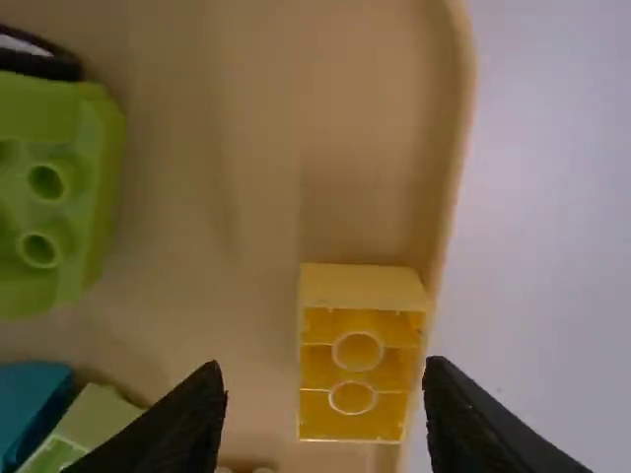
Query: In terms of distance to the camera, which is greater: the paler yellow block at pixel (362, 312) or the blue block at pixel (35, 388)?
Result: It's the blue block.
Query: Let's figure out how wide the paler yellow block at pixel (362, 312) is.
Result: Close to 1.2 in.
